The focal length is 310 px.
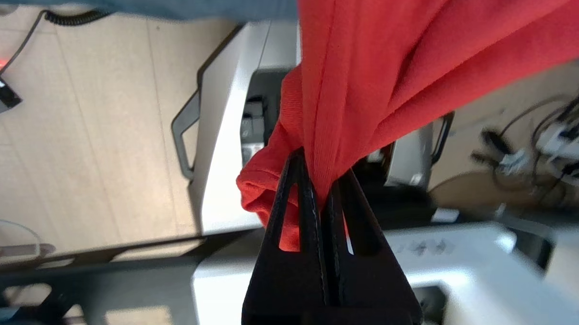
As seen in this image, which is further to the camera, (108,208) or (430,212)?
(108,208)

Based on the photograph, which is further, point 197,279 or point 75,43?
point 75,43

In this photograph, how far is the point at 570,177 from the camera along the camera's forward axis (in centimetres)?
107.2

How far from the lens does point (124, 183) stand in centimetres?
95.6

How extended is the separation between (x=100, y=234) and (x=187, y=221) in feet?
1.007

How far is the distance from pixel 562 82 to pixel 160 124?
3.802ft

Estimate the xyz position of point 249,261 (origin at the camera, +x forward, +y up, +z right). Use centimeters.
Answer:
(25.7, -8.2, -3.3)

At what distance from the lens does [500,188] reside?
1105mm

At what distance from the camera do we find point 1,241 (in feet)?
3.407

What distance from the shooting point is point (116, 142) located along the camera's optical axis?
87.4cm

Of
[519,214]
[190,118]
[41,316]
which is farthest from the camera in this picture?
[190,118]

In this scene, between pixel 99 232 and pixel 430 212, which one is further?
pixel 99 232

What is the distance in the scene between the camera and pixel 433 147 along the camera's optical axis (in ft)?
2.371

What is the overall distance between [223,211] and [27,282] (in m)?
0.465

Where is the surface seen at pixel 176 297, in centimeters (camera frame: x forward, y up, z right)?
(26.0, -11.4, -9.5)

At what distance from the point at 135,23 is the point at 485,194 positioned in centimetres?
120.8

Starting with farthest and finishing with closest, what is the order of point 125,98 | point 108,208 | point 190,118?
point 108,208, point 125,98, point 190,118

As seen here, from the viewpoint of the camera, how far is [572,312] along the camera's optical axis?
0.673 ft

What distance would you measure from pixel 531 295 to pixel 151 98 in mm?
840

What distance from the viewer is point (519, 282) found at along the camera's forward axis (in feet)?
0.755

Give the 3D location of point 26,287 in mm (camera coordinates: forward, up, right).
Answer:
(247, -101, -212)

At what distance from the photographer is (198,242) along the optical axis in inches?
10.98

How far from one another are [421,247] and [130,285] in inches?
9.58
